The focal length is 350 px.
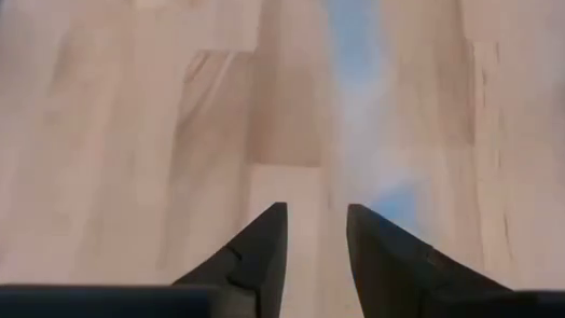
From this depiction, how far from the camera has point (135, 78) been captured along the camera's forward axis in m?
0.235

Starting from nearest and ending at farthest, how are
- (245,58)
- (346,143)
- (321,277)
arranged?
(321,277) < (346,143) < (245,58)

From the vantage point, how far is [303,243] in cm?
19.9

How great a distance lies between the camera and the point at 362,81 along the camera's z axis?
22.4 centimetres

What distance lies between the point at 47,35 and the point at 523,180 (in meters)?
0.326

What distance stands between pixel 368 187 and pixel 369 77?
0.237 feet

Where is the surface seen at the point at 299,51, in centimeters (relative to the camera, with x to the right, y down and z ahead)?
(1.1, -7.2, 23.3)

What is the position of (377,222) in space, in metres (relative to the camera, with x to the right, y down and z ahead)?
(0.024, 0.016, 0.089)

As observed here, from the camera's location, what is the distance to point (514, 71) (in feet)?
0.722

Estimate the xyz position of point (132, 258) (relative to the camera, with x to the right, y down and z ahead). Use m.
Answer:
(-0.086, 0.057, 0.202)

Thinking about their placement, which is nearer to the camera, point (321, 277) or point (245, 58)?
point (321, 277)

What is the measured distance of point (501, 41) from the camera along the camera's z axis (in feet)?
0.743

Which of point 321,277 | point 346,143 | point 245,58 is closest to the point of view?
point 321,277

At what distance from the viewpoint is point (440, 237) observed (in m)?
0.195

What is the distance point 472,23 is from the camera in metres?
0.231

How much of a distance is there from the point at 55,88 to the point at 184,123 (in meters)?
0.094

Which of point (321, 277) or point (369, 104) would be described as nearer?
point (321, 277)

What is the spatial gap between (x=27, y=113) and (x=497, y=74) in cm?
30.6

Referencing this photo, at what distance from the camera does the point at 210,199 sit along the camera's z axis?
0.685 ft

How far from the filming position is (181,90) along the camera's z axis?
0.754 ft

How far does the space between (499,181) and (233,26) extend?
0.196m

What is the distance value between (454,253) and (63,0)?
0.312m

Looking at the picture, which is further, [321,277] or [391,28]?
[391,28]
